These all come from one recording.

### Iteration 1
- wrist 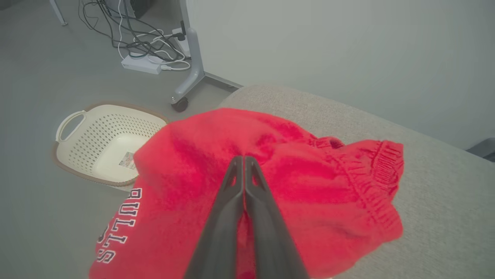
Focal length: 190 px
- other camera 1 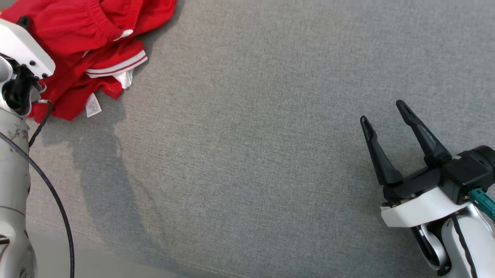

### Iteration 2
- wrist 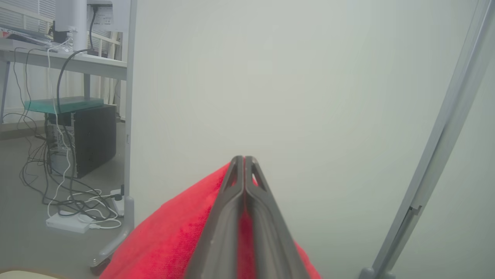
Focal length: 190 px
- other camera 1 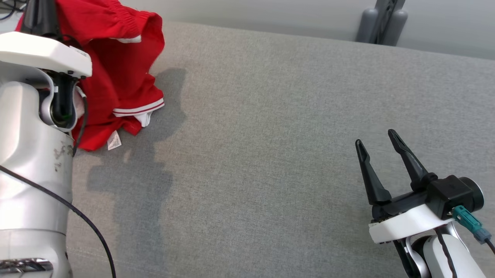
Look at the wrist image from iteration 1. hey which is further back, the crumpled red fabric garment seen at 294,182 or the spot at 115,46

spot at 115,46

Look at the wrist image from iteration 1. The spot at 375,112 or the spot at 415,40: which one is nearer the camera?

spot at 415,40

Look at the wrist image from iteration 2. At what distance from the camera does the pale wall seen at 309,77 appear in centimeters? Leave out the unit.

53.7

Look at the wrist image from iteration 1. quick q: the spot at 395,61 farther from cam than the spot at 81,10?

No.

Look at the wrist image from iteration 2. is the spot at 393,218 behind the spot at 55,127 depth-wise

No.

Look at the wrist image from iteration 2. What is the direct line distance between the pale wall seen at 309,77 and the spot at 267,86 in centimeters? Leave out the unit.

12.0

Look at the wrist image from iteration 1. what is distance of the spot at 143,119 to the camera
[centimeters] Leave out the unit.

60.9

